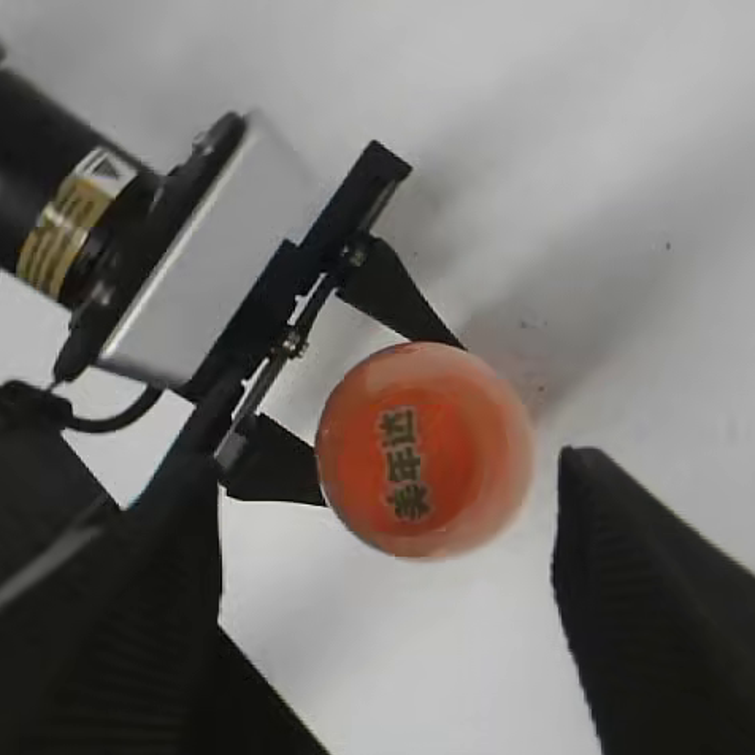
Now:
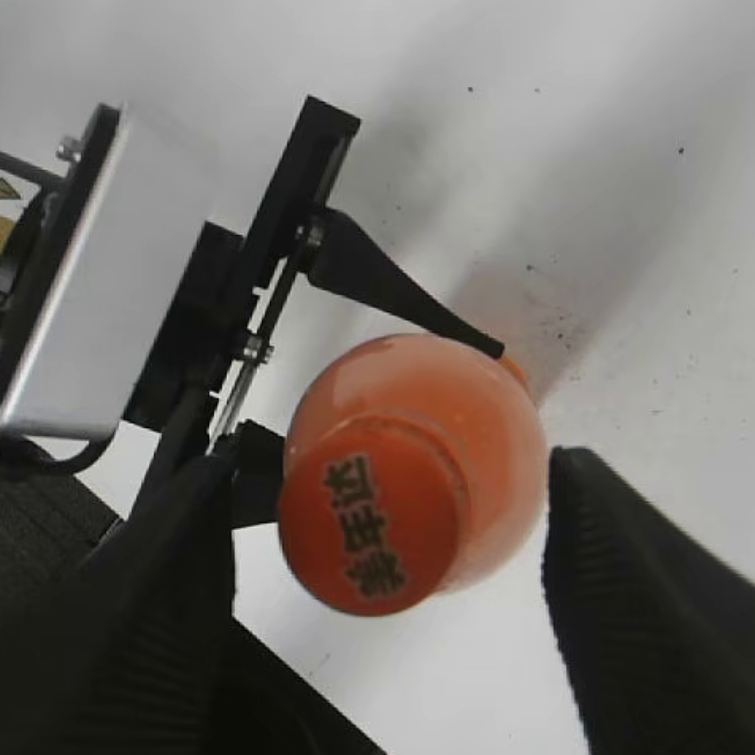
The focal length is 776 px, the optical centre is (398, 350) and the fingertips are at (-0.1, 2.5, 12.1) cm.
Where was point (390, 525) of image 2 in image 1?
[424, 465]
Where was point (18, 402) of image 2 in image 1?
[122, 339]
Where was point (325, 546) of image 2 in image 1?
[372, 476]
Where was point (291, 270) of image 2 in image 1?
[329, 283]
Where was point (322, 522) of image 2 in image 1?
[371, 457]
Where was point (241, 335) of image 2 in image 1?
[284, 329]
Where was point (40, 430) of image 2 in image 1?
[133, 368]
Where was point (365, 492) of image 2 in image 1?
[410, 437]
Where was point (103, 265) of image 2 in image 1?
[211, 239]
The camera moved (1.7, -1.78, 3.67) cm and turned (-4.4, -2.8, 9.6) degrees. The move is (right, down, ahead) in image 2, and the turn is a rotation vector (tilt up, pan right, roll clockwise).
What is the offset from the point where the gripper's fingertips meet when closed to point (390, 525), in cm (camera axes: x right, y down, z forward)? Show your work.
Same point in image 1: (424, 465)
Lens distortion: small
Without the rotation = (424, 465) rotated by (4.4, 2.8, -9.6) degrees = (475, 396)
Parallax in y = 396 - 525 = -129 px
Pixels from centre = 396 - 350 = 46 px
Depth = (focal length * move down - pixels from centre * move ahead) / parallax = (776 * (-1.78) - 46 * 3.67) / (-129) = (-1381.28 - 168.82) / (-129) = -1550.1 / (-129) = 12.0 cm
Right of the camera = (x - centre x) * depth / focal length = (390 - 398) * 12.0 / 776 = -0.1 cm
Down from the camera = (y - centre y) * depth / focal length = (525 - 350) * 12.0 / 776 = 2.7 cm
From the fingertips = (right, down, depth) - fingertips = (-0.1, 2.7, 12.0) - (-0.1, 2.5, 12.1) = (0.0, 0.2, -0.1) cm
Would the fingertips close on that exact spot? yes
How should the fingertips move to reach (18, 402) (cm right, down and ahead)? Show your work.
Same point in image 1: (122, 339)
Lens distortion: small
Without the rotation = (122, 339) rotated by (4.4, 2.8, -9.6) degrees = (160, 323)
Parallax in x = 160 - 18 = 142 px
Pixels from centre = 160 - 398 = -238 px
Depth = (focal length * move right - pixels from centre * move ahead) / parallax = (776 * 1.7 - (-238) * 3.67) / 142 = (1319.2 - (-873.46)) / 142 = 2192.66 / 142 = 15.4 cm
Right of the camera = (x - centre x) * depth / focal length = (18 - 398) * 15.4 / 776 = -7.5 cm
Down from the camera = (y - centre y) * depth / focal length = (402 - 350) * 15.4 / 776 = 1.0 cm
From the fingertips = (right, down, depth) - fingertips = (-7.5, 1.0, 15.4) - (-0.1, 2.5, 12.1) = (-7.4, -1.5, 3.3) cm
Would the fingertips close on that exact spot? no
